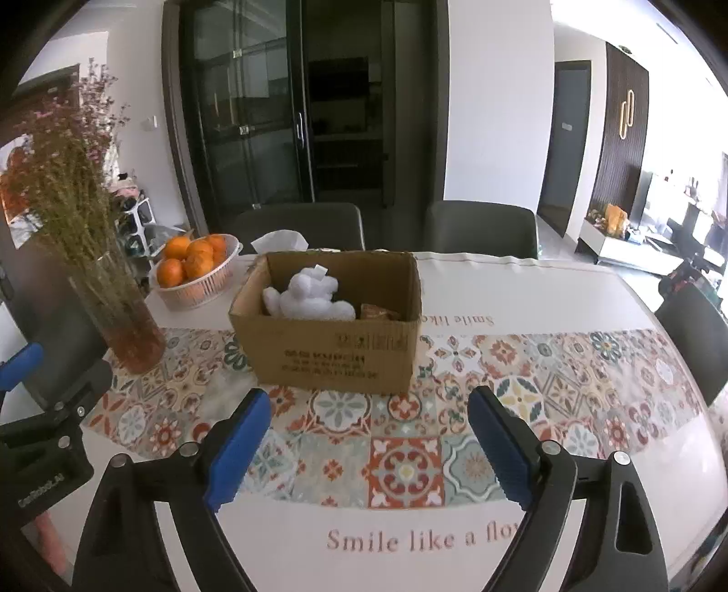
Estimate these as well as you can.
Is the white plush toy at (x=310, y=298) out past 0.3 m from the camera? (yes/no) Yes
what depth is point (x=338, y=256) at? 0.41 m
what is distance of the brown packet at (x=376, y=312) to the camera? 0.46 m
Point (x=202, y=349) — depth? 0.47 m
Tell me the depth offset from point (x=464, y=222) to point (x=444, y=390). -0.33 m
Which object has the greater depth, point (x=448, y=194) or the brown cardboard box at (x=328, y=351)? Point (x=448, y=194)
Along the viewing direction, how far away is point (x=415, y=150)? 1.42 m
